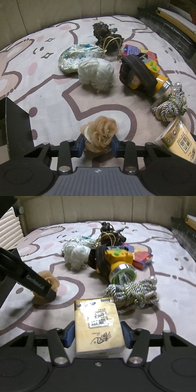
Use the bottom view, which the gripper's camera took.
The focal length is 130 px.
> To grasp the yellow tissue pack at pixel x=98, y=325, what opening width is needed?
4.5 centimetres
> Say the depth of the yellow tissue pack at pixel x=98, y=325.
12.3 centimetres
